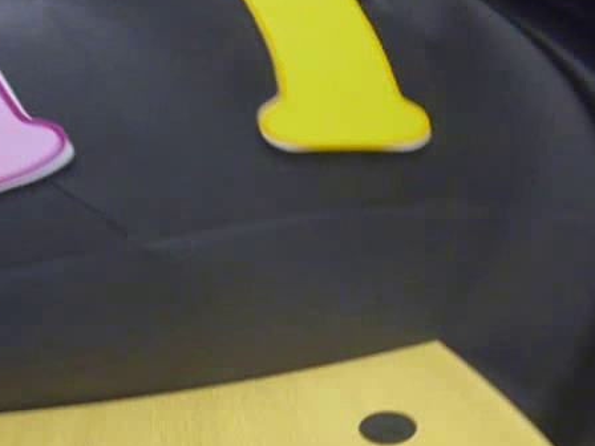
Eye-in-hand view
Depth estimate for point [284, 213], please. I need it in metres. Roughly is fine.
~0.42m.
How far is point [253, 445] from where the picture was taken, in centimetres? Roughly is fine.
~36cm.
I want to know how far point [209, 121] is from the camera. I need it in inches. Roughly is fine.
~14in.
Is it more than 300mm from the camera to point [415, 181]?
Yes.
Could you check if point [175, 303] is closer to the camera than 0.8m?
Yes.
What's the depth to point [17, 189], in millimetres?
~300mm.
